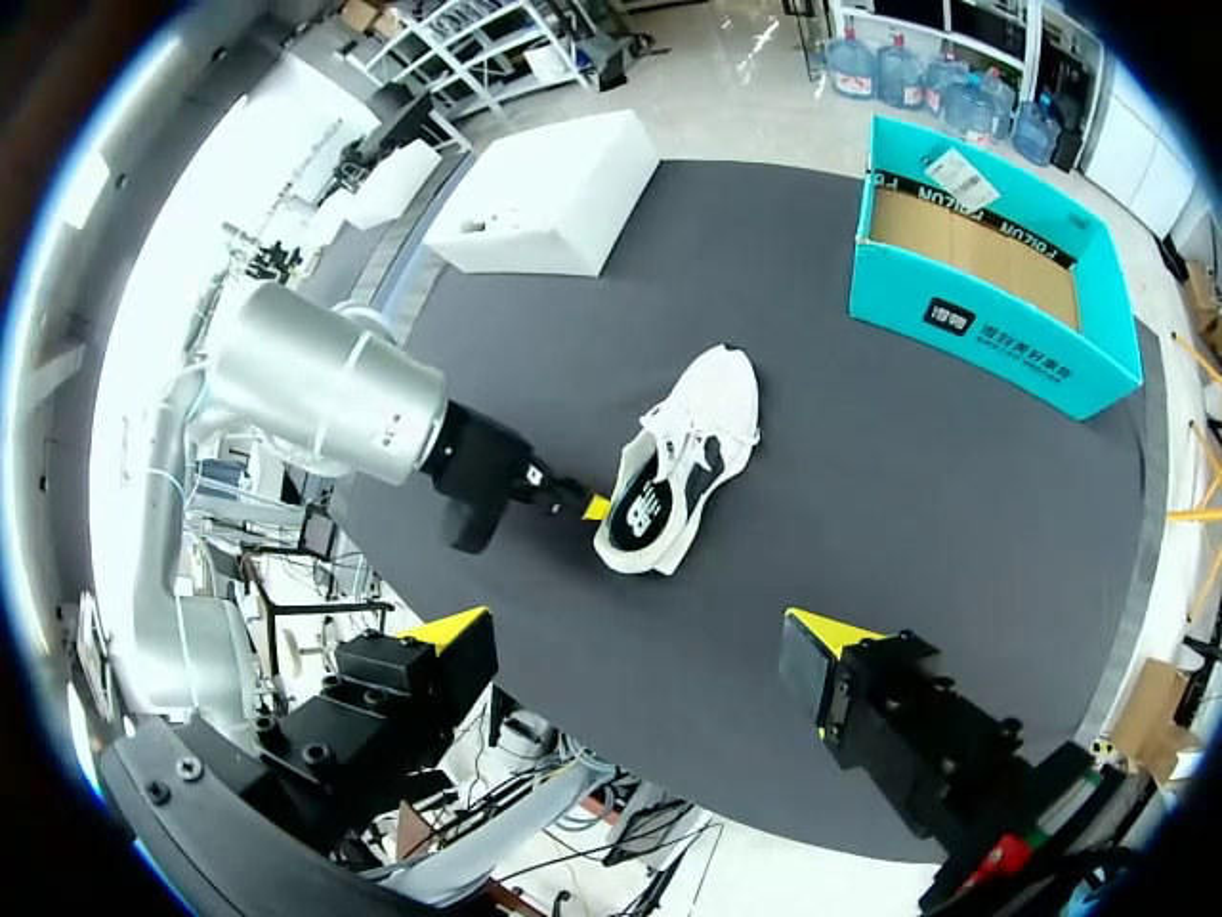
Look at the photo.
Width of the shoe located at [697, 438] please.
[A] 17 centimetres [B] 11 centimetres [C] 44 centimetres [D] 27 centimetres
B
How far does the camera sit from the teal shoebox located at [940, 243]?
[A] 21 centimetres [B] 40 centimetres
B
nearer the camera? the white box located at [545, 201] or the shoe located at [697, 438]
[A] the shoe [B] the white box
A
